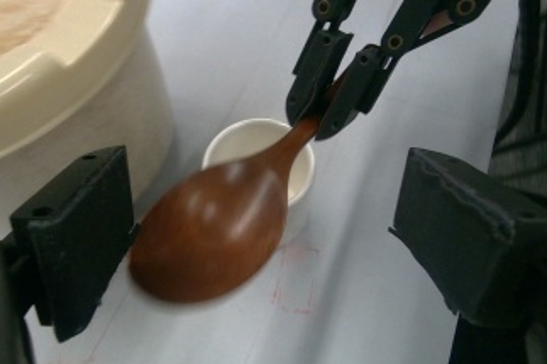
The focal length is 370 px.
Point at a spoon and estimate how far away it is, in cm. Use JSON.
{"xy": [212, 226], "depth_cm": 10.7}
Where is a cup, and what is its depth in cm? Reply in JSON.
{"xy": [251, 134], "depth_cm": 22.2}
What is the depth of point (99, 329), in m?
0.244
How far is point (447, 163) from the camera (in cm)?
9.1
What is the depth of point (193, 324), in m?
0.240
